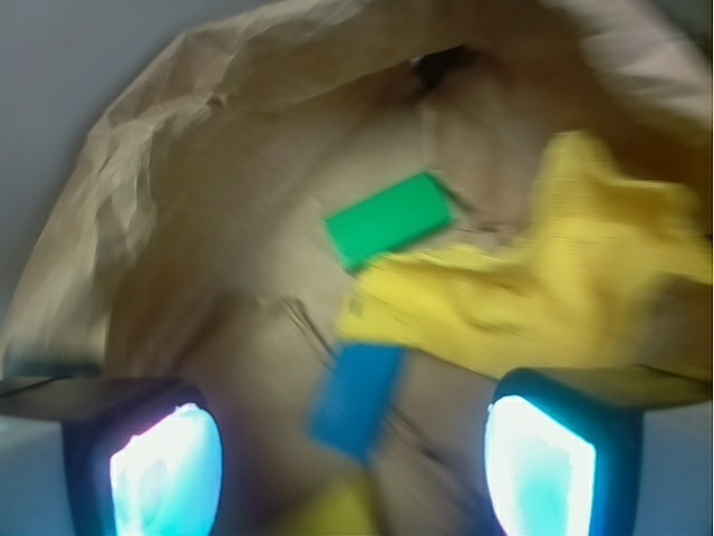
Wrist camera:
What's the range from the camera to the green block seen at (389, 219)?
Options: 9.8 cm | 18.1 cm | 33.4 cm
18.1 cm
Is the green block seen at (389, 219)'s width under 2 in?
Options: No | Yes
Yes
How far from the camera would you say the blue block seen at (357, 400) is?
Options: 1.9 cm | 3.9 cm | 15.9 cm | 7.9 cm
15.9 cm
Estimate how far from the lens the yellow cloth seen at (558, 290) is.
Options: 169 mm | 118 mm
169 mm
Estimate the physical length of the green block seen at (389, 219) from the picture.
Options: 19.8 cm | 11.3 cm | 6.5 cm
6.5 cm
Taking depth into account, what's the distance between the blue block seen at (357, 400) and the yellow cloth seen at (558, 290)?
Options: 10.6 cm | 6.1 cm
10.6 cm
